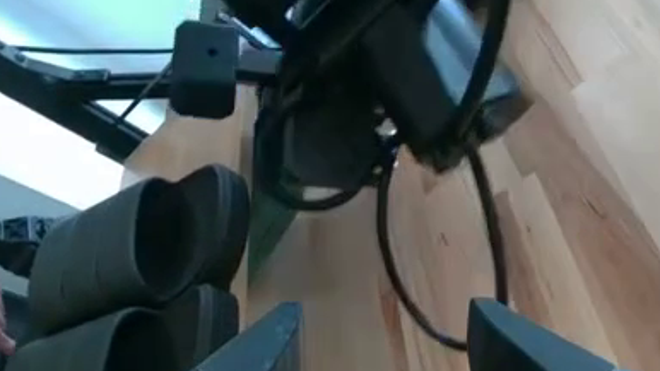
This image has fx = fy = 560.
Pixel 566,50 appears at a camera distance of 41.9 cm.
Looking at pixel 426,19 and pixel 329,212, what sits nearer the lens is pixel 426,19.
In this image, the depth of pixel 91,260 is roughly 31.5 cm.
The estimated depth of pixel 566,72 from the camera is 40.9 cm.
Measured from the camera, pixel 62,158 is 283.0 cm away.
The distance between the camera and pixel 390,204 comes out to 47.8 cm.
A straight line from pixel 566,50 to pixel 566,72 would be 2.1 cm long.
